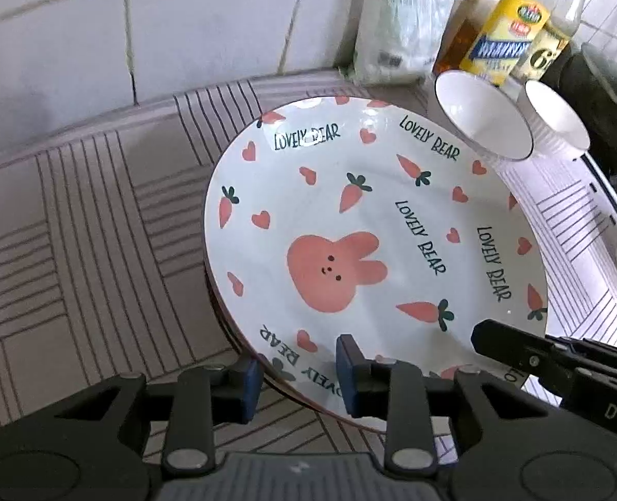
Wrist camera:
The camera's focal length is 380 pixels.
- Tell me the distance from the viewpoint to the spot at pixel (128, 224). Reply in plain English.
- The spot at pixel (128, 224) sits about 261 millimeters away.
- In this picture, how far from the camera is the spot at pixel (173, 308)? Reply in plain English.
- 245 millimeters or so.
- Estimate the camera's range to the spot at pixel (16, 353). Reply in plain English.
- Around 199 millimeters.
